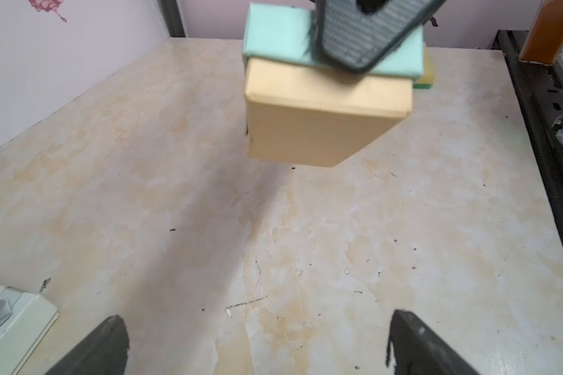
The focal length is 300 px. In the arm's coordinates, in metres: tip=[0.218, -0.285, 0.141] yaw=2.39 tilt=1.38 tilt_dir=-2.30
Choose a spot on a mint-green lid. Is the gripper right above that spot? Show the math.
Mint-green lid: pixel (280, 39)
Spot straight below the gripper: below the image
Error right in the image ≈ 0.018 m
Error up in the image ≈ 0.040 m
Image right, in the arm's axes = (cos(yaw), sin(yaw)) = (cos(2.39), sin(2.39)) = (-0.731, 0.683)
Image up, in the arm's axes = (-sin(yaw), cos(yaw)) = (-0.683, -0.731)
Move = error right · image right + error up · image up = 0.018 · (-0.731, 0.683) + 0.040 · (-0.683, -0.731) = (-0.040, -0.017) m
New position = tip + move = (0.218, -0.285) + (-0.040, -0.017) = (0.178, -0.302) m
Distance to move = √((-0.040)² + (-0.017)²) = 0.043 m
Lined up (within 0.02 m)? 0.043 ≥ 0.02, so no
